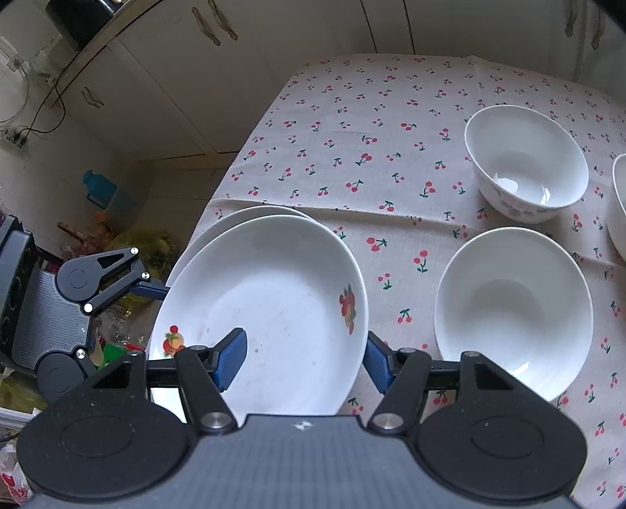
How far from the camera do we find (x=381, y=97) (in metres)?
0.304

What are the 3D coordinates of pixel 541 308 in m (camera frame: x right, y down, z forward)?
(0.165, 0.027, 0.151)

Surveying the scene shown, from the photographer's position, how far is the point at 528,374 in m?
0.141

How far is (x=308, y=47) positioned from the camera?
0.547 meters

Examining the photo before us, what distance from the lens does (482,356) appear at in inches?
3.19

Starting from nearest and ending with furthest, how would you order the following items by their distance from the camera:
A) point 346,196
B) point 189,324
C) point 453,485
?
point 453,485, point 189,324, point 346,196

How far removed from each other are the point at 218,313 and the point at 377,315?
120mm

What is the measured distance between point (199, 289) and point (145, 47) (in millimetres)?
898

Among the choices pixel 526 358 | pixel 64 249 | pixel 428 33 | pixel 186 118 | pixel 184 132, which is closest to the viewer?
pixel 526 358

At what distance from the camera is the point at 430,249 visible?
0.709 feet

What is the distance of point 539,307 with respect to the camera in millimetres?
153

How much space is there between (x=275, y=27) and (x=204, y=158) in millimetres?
793

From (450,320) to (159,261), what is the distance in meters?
1.098

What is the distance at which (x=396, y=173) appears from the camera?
0.841 ft

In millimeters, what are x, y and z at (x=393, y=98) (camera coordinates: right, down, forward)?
(108, -206, 297)

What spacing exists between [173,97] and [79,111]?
738 millimetres

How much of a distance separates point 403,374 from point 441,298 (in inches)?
3.64

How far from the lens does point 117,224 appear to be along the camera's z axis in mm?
1298

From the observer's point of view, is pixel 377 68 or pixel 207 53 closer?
pixel 377 68

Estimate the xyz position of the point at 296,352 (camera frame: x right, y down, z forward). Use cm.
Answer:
(-0.4, 5.0, 17.1)

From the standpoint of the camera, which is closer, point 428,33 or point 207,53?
point 428,33

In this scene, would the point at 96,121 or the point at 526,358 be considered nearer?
the point at 526,358

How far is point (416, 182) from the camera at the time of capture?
0.245 metres
